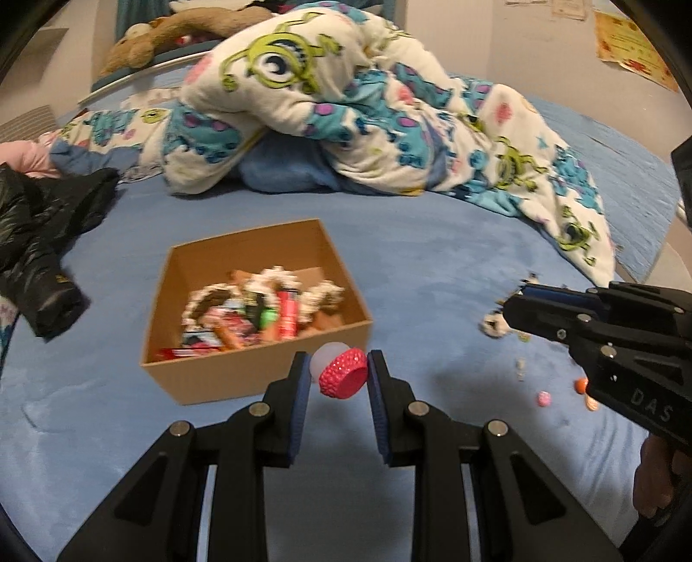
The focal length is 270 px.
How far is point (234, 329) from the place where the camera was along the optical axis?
239mm

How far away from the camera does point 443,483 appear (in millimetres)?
47

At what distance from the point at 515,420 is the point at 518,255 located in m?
0.342

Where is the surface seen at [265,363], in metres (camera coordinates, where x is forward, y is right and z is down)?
(0.206, -0.060, 0.060)

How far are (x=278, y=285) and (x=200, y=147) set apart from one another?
0.402m

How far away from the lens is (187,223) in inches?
19.21

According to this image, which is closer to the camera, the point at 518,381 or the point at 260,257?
the point at 518,381

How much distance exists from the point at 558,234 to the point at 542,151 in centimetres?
27.9

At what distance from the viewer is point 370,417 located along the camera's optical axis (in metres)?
0.226

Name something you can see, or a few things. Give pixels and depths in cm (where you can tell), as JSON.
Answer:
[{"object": "black jacket", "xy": [39, 225]}, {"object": "open cardboard box", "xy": [259, 371], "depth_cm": 21.2}, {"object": "crumpled cartoon-print blanket", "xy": [368, 108], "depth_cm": 51.9}]

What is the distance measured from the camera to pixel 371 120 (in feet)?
1.558

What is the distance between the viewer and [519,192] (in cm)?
57.2

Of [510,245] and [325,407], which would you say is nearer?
[325,407]

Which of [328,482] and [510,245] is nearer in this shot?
[328,482]

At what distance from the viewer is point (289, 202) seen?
548 millimetres

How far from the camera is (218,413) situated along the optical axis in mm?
219

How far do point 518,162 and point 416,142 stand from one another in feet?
1.105

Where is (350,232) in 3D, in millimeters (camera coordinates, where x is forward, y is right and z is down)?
(457, 20, -99)
